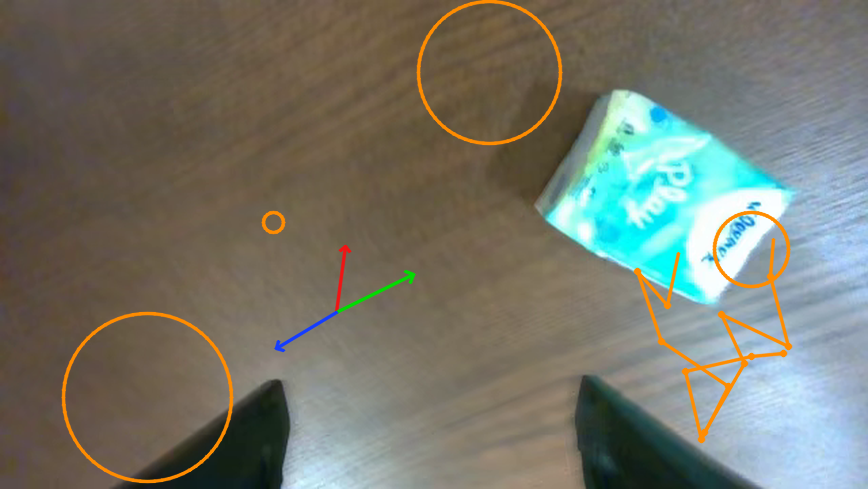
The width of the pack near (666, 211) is 7.5 centimeters.
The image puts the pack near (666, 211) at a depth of 15.8 centimeters.
